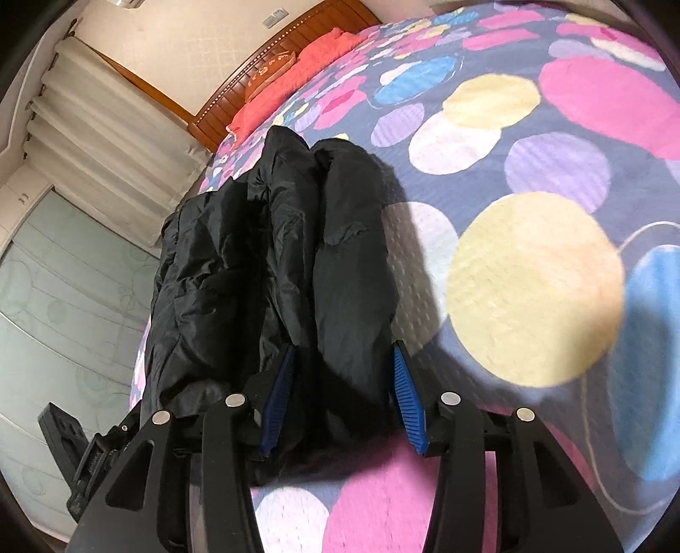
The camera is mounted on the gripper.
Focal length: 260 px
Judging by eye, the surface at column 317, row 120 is 41.5 cm from the camera.
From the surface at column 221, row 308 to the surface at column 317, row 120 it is 42.5 cm.
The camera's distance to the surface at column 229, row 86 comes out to 121.7 cm.
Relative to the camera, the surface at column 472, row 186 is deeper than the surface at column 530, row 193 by 3.0 cm.
